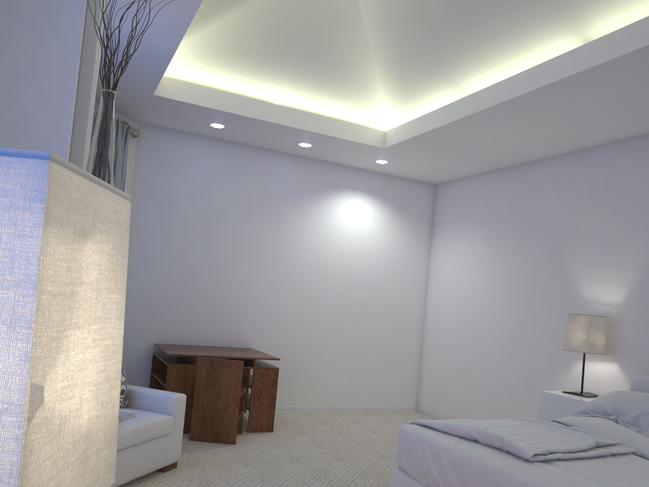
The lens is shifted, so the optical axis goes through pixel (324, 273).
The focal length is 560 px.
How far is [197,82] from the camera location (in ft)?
14.4

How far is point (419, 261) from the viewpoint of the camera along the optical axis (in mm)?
6139

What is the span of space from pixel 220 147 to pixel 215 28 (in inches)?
52.0

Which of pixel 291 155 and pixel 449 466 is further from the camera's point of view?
pixel 291 155

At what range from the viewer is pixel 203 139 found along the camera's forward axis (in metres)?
5.12

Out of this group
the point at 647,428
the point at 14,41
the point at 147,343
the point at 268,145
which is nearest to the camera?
the point at 14,41

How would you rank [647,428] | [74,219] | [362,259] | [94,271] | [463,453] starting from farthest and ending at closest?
1. [362,259]
2. [647,428]
3. [463,453]
4. [94,271]
5. [74,219]

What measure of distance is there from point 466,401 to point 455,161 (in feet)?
7.50

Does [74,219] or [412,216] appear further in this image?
[412,216]

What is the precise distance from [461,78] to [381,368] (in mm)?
3069

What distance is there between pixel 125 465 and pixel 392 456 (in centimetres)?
201

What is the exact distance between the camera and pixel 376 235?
5910mm

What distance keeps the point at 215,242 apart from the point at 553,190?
9.83ft

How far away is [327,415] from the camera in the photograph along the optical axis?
5489 millimetres

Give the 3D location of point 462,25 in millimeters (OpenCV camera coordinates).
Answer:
(894, -1612, 3642)

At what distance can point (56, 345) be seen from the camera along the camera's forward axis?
1.49 ft

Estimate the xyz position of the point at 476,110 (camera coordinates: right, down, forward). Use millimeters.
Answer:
(1053, -1125, 3877)

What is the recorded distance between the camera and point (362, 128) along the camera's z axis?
4.88 meters

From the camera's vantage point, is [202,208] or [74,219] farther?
[202,208]

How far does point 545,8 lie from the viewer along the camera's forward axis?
3.20 metres

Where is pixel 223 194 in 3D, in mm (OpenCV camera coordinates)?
(-937, -729, 5202)

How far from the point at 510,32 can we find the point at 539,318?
2.33 meters

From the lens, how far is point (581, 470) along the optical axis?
88.8 inches
